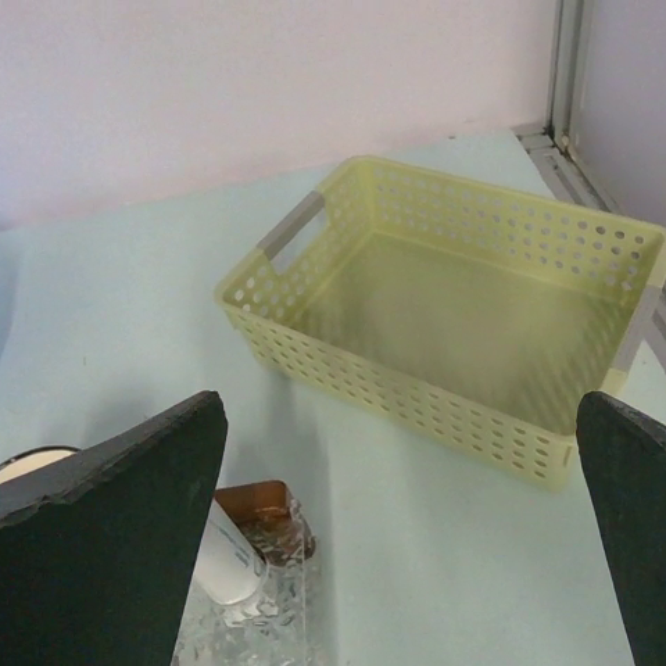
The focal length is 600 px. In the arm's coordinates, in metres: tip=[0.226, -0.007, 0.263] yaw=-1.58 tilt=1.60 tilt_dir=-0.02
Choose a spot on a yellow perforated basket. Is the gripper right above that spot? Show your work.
Yellow perforated basket: pixel (458, 304)
Where the gripper would land: (459, 655)
Gap right in the picture: about 0.017 m
Gap up in the picture: about 0.272 m
Picture right, in the arm's axes = (cos(yaw), sin(yaw)) = (cos(-1.58), sin(-1.58)) = (-0.009, -1.000)
Picture up, in the arm's axes = (-sin(yaw), cos(yaw)) = (1.000, -0.009)
Move = gap right * picture right + gap up * picture up = 0.017 * (-0.009, -1.000) + 0.272 * (1.000, -0.009) = (0.272, -0.019) m
Target = tip + move = (0.226, -0.007) + (0.272, -0.019) = (0.498, -0.026) m
Length of the move = sqrt(0.272^2 + (-0.019)^2) = 0.273 m
Lined up (within 0.02 m)? 0.273 >= 0.02, so no
